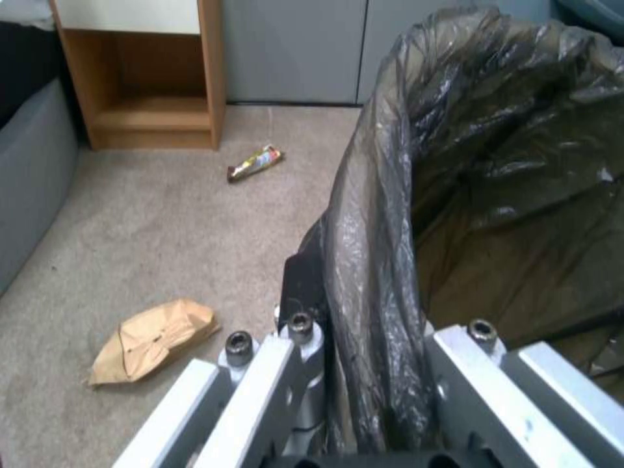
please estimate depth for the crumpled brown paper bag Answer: Approx. 525 millimetres.
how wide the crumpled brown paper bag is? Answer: Approx. 92 millimetres.
